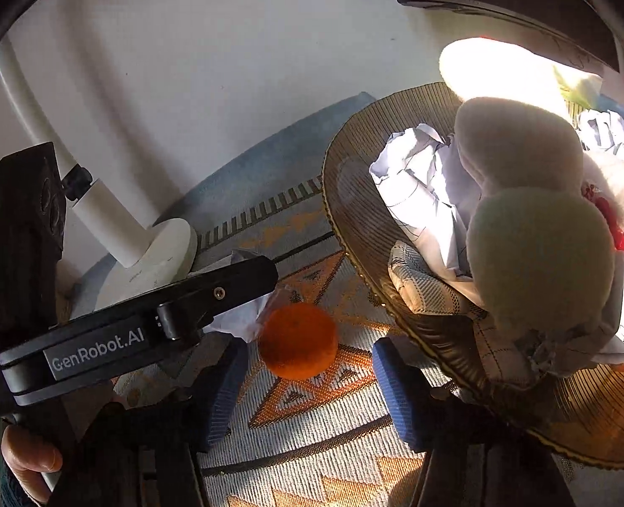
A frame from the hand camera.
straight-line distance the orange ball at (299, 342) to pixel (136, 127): 12 inches
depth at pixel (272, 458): 4 inches
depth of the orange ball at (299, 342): 4 inches
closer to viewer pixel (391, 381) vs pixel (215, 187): pixel (391, 381)
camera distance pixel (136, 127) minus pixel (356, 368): 4 inches
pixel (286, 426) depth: 4 inches
